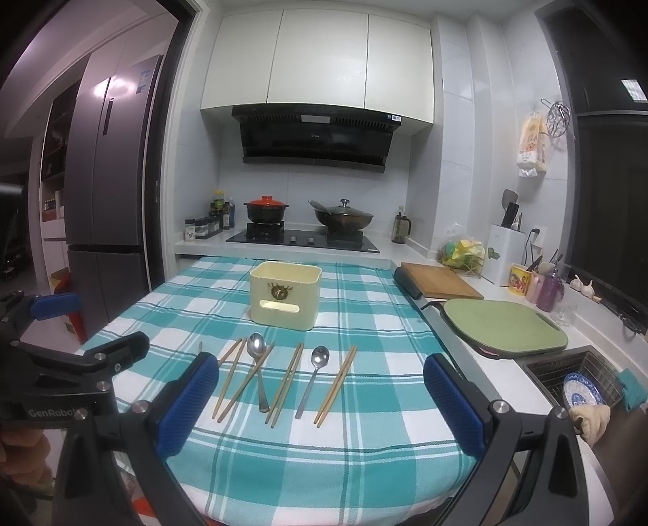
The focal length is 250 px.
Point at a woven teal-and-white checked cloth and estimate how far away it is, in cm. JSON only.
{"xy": [383, 459], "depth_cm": 26.3}
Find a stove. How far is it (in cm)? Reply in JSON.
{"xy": [257, 232], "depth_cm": 126.4}
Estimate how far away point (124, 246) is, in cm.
98.4
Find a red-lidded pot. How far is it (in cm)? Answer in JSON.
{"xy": [266, 208], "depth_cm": 121.5}
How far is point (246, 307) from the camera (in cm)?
65.9
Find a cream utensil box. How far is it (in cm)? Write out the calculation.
Location: (284, 291)
Edge pixels: (250, 292), (318, 298)
Apparent size = sqrt((318 - 250)**2 + (298 - 292)**2) = 68 px
Actual size ~ 16.0 cm
Depth = focal length * actual size / apparent size = 250 * 16.0 / 68 = 58.8 cm
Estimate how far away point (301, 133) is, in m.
1.219
